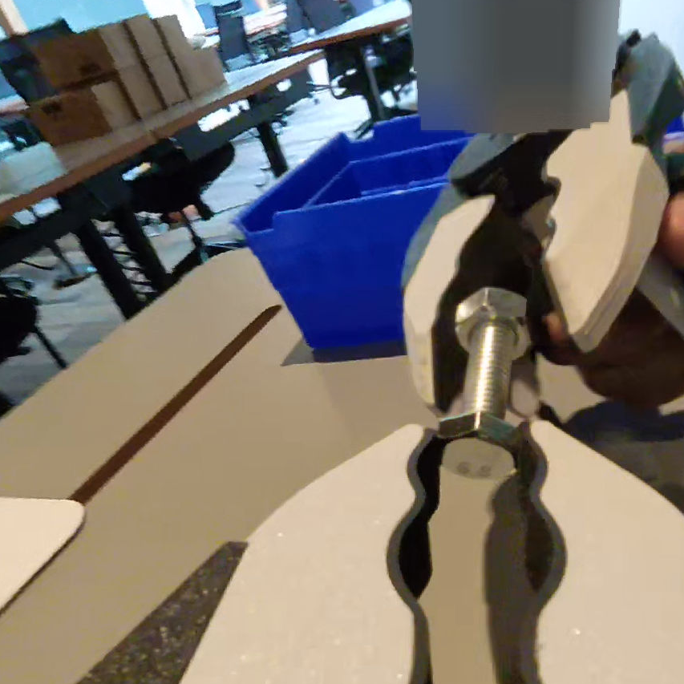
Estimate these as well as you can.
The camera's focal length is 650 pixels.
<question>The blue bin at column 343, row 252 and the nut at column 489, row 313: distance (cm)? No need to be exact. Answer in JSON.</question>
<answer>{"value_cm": 31}</answer>
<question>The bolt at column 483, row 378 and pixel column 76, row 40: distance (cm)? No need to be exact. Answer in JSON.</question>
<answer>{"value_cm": 285}</answer>
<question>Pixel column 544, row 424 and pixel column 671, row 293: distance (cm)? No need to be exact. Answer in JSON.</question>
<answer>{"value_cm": 7}</answer>
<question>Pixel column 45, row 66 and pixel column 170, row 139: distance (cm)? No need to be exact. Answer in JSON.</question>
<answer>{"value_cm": 56}</answer>
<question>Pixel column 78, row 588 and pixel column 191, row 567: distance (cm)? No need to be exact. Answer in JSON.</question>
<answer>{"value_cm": 6}</answer>
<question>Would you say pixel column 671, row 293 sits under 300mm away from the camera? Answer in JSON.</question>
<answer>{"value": true}</answer>
